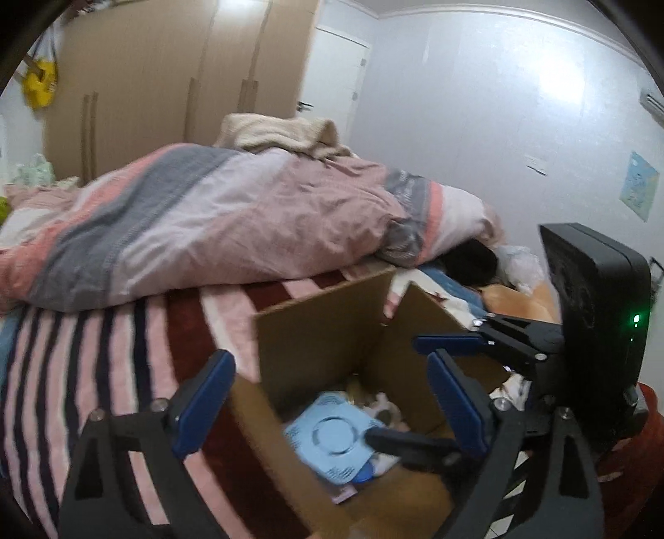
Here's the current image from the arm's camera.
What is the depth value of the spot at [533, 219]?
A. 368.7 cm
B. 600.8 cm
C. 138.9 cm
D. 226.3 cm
C
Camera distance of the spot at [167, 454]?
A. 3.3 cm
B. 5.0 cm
B
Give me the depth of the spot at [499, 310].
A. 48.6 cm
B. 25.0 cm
A
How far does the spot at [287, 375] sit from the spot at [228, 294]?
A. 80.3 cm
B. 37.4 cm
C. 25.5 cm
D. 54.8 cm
C
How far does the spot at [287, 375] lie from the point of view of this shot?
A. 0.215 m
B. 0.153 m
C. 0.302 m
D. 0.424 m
A
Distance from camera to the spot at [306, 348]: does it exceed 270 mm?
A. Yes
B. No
B
